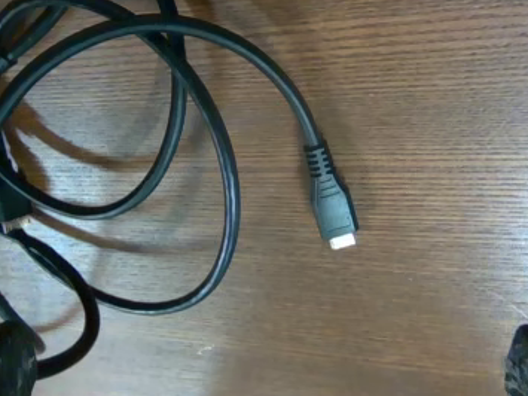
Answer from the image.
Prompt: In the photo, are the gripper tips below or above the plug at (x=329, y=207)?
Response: below

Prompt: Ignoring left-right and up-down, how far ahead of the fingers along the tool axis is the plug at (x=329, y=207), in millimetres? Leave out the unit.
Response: 89

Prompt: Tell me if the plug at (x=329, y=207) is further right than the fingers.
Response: yes

